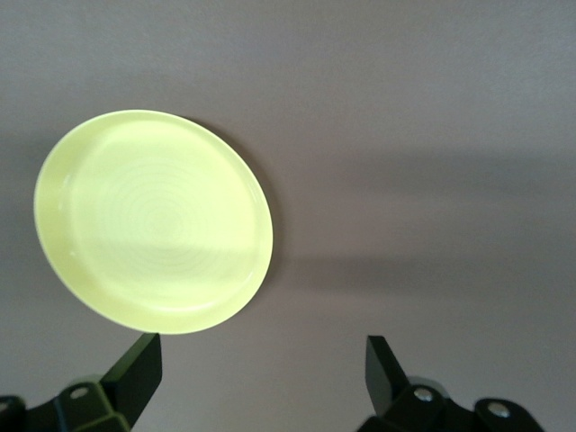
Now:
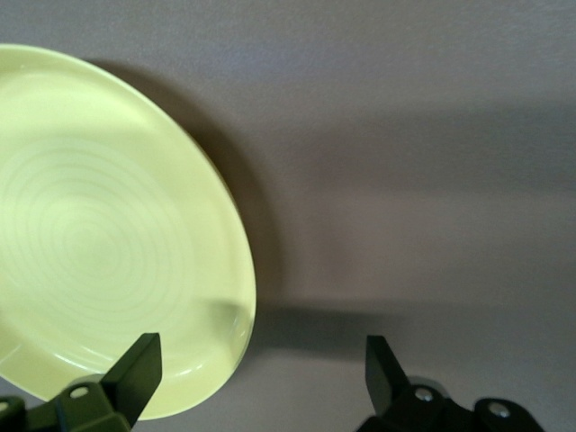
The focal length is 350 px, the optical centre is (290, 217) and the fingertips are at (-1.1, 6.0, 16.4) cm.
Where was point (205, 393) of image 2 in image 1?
[230, 314]
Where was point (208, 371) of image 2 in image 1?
[233, 299]
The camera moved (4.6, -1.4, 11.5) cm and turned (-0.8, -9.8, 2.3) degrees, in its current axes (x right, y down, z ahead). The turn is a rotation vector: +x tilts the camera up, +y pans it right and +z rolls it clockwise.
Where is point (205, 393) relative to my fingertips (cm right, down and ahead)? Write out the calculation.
Same point in image 1: (230, 314)
Lens distortion: small
Corrected for the turn = (230, 314) rotated by (0.8, 9.8, -2.3) degrees = (294, 309)
Parallax in x = 294 - 205 = 89 px
Pixels from centre = 294 - 290 = 4 px
Depth = (focal length × move right - pixels from centre × move ahead) / parallax = (350 × 4.6 - 4 × 11.5) / 89 = (1610 - 46) / 89 = 1564 / 89 = 17.6 cm
Right of the camera = (x - centre x) × depth / focal length = (205 - 290) × 17.6 / 350 = -4.3 cm
Down from the camera = (y - centre y) × depth / focal length = (393 - 217) × 17.6 / 350 = 8.9 cm
Offset = (right, down, depth) - fingertips = (-4.3, 8.9, 17.6) - (-1.1, 6.0, 16.4) = (-3.2, 2.9, 1.2) cm
Is that point where the fingertips would close? no
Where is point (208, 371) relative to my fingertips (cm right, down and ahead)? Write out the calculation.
Same point in image 1: (233, 299)
Lens distortion: small
Corrected for the turn = (233, 299) rotated by (0.8, 9.8, -2.3) degrees = (297, 294)
Parallax in x = 297 - 208 = 89 px
Pixels from centre = 297 - 290 = 7 px
Depth = (focal length × move right - pixels from centre × move ahead) / parallax = (350 × 4.6 - 7 × 11.5) / 89 = (1610 - 80.5) / 89 = 1529.5 / 89 = 17.2 cm
Right of the camera = (x - centre x) × depth / focal length = (208 - 290) × 17.2 / 350 = -4.0 cm
Down from the camera = (y - centre y) × depth / focal length = (371 - 217) × 17.2 / 350 = 7.6 cm
Offset = (right, down, depth) - fingertips = (-4.0, 7.6, 17.2) - (-1.1, 6.0, 16.4) = (-2.9, 1.6, 0.8) cm
Is that point where the fingertips would close? maybe
